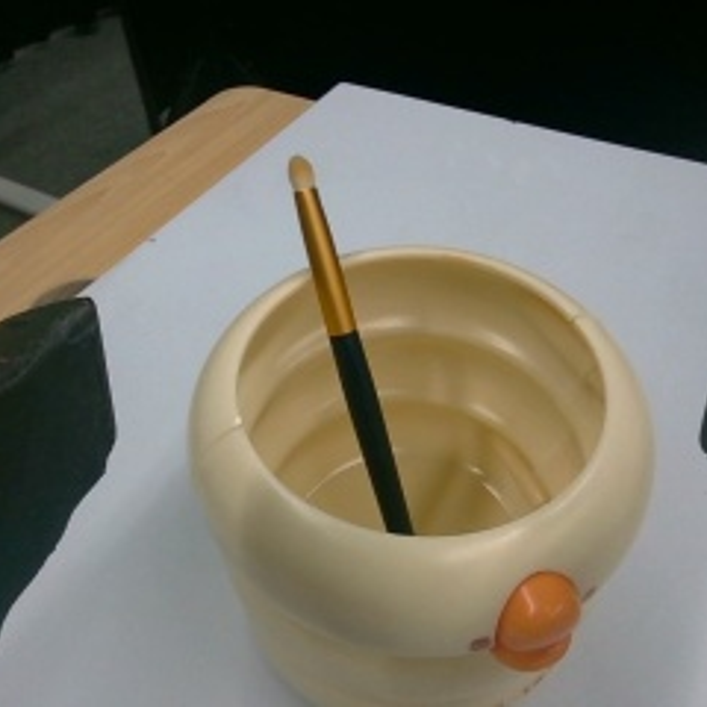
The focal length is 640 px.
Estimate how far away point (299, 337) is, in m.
0.171
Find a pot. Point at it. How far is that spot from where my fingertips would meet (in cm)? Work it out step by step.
Where the fingertips would meet: pixel (390, 326), depth ≈ 10.8 cm
Pot: pixel (328, 575), depth ≈ 11.4 cm
Forward = object depth - fingertip depth = 11.4 - 10.8 = 0.6 cm
Right of the fingertips ≈ -1.1 cm
Down from the fingertips ≈ 4.4 cm
Total distance = sqrt(forward^2 + right^2 + down^2) = sqrt(0.6^2 + (-1.1)^2 + 4.4^2) = 4.6 cm
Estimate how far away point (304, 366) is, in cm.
18.0
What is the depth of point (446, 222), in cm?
34.0
